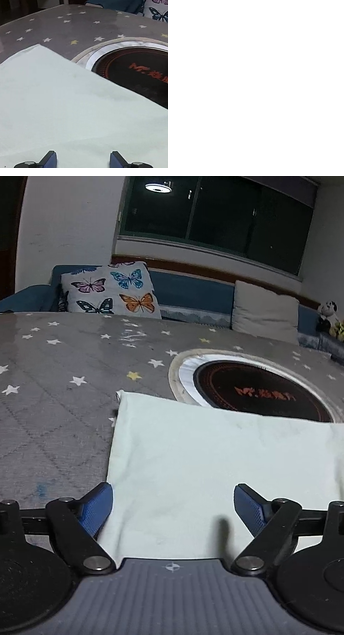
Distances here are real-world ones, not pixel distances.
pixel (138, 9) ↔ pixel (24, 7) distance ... 156.4 centimetres
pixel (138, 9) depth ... 173.2 centimetres
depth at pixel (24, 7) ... 235.4 centimetres
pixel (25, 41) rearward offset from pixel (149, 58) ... 10.1 centimetres
